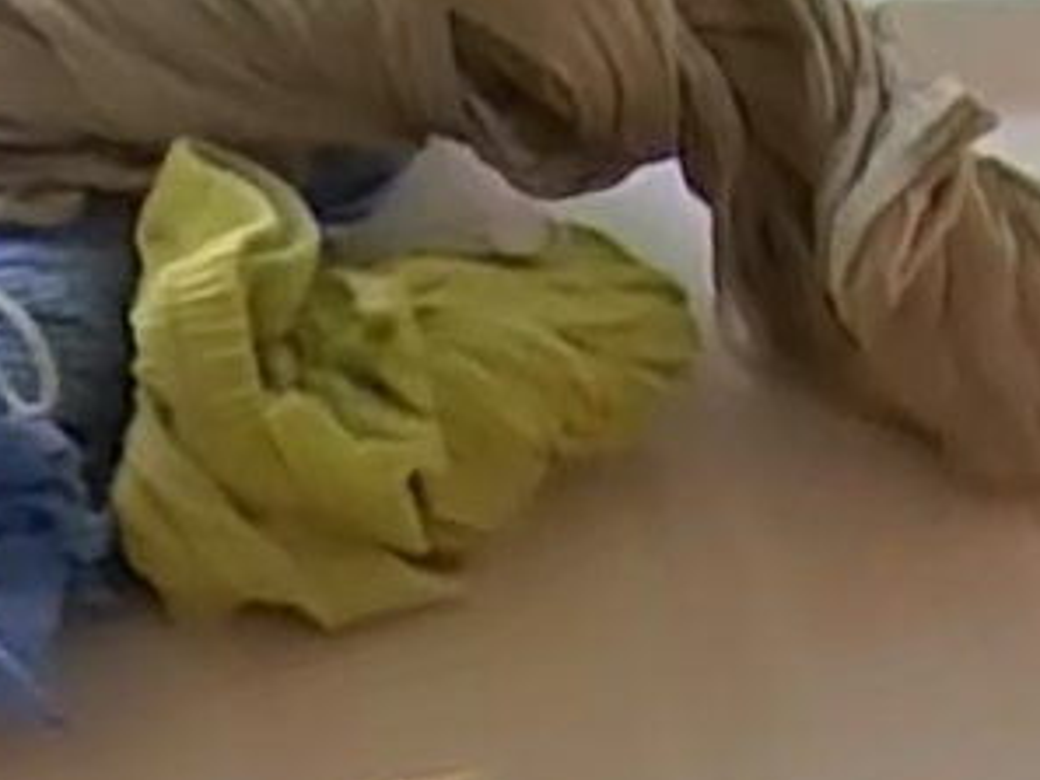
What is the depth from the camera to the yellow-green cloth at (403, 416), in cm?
51.9
